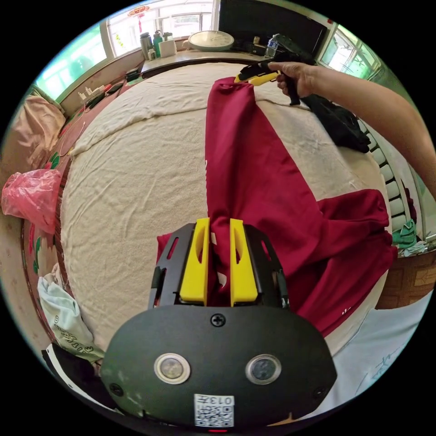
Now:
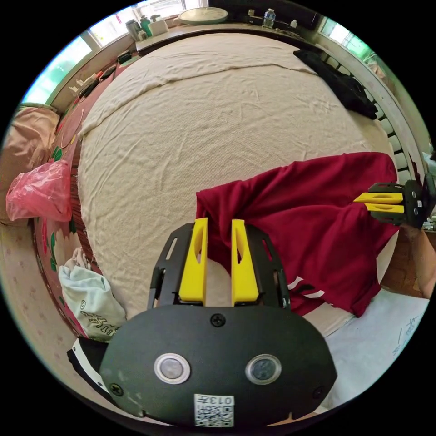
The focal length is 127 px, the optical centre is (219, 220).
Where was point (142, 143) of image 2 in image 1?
[115, 183]
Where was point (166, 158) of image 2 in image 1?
[133, 204]
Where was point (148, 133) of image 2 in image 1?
[123, 173]
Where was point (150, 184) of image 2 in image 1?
[116, 228]
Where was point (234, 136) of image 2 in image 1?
[201, 187]
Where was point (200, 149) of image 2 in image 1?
[165, 199]
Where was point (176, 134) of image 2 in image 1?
[146, 179]
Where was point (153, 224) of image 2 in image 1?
[117, 268]
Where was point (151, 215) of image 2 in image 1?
[115, 259]
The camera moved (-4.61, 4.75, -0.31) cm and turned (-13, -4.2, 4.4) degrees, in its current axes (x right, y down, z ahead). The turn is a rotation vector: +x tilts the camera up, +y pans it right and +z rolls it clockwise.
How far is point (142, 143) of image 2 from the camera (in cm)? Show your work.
Match in image 1: (115, 183)
Lens distortion: too large to triangulate
Estimated depth ≈ 19.2 cm
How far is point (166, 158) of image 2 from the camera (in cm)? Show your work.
Match in image 1: (133, 204)
Lens distortion: too large to triangulate
Estimated depth ≈ 19.2 cm
